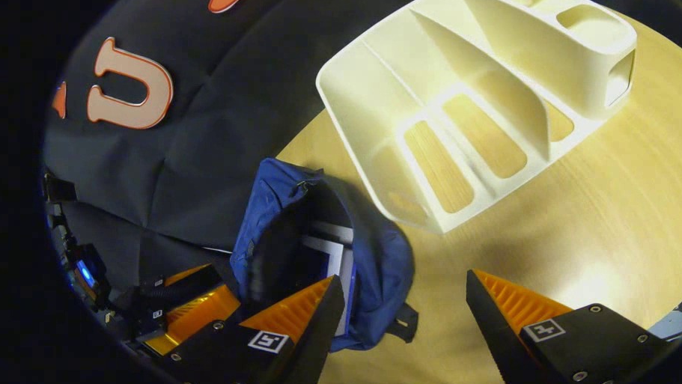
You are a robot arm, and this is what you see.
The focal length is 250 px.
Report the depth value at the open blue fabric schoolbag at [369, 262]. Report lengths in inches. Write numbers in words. eleven inches
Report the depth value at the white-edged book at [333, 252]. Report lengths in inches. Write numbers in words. thirteen inches
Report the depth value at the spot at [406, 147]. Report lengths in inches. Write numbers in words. fourteen inches
